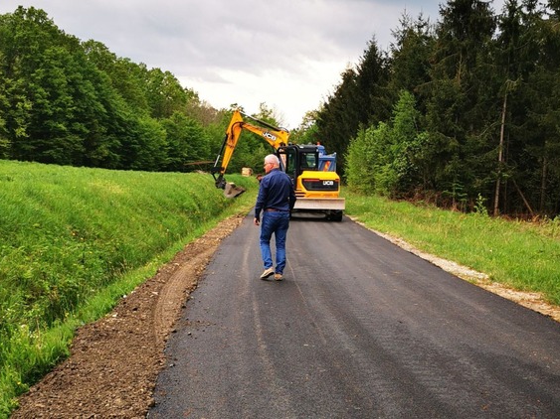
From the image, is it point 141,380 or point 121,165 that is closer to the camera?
point 141,380

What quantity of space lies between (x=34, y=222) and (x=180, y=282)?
3.33 m

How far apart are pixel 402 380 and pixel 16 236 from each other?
690 cm

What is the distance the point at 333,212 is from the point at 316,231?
14.9 ft

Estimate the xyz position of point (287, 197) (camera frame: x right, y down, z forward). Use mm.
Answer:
(140, -227, 8475)

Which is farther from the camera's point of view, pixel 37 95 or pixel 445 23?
pixel 37 95

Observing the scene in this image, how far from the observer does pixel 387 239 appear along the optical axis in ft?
47.8

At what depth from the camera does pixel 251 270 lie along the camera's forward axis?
29.1 ft

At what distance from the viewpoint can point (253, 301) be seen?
6646 millimetres

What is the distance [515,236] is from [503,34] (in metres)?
15.4

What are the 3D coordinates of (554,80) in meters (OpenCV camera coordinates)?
(13.39, -6.30, 23.23)

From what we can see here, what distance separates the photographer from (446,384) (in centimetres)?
410

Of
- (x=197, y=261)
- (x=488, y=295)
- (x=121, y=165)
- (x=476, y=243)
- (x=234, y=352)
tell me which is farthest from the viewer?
(x=121, y=165)

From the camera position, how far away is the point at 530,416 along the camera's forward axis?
3.59 meters

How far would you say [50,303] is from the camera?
6.88 meters

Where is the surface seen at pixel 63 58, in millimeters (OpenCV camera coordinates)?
(-23024, -16096, 48223)

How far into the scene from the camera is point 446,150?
83.6ft

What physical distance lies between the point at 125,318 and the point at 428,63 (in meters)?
30.3

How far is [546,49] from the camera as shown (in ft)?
82.5

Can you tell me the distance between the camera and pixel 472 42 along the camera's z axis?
25.8 metres

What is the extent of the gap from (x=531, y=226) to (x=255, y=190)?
29.2 metres

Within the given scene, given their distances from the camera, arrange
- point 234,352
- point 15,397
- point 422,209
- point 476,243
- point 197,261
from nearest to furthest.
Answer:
point 15,397
point 234,352
point 197,261
point 476,243
point 422,209

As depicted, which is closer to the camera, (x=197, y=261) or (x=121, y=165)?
(x=197, y=261)
